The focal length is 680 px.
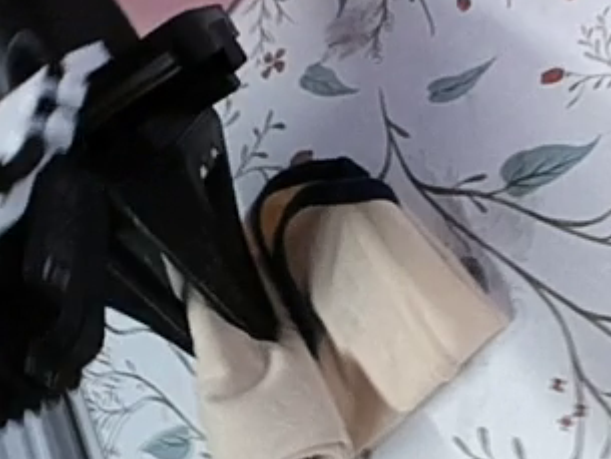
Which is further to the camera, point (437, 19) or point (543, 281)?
point (437, 19)

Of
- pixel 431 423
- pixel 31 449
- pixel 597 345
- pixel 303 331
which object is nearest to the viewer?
pixel 597 345

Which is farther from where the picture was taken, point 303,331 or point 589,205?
point 303,331

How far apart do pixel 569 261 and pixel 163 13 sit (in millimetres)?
213

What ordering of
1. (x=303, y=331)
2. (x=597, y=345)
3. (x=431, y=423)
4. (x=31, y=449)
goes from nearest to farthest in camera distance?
1. (x=597, y=345)
2. (x=431, y=423)
3. (x=303, y=331)
4. (x=31, y=449)

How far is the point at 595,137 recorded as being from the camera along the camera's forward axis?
18.6 centimetres

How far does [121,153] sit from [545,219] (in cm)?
11.9

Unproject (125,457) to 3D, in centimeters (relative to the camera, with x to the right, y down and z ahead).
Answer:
(-7.7, 9.8, 27.6)

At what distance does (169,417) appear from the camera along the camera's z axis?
0.266 m

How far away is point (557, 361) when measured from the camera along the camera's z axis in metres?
0.174

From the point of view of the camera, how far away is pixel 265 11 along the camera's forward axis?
30.4 cm

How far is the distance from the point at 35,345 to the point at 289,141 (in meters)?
0.173

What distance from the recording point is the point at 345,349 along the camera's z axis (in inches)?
8.22

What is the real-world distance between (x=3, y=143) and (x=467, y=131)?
14.4cm

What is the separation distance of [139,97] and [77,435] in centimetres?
20.4

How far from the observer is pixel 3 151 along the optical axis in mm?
126

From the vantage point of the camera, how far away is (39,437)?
32.6 centimetres

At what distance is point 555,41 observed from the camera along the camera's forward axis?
0.667ft

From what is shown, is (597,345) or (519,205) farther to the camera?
(519,205)

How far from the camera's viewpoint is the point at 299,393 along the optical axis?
0.631ft

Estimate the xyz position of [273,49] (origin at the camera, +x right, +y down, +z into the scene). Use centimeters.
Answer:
(-1.4, -7.9, 29.2)

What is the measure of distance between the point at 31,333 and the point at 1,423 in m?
0.022

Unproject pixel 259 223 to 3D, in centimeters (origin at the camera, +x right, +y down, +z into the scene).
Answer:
(-1.6, -0.2, 24.2)
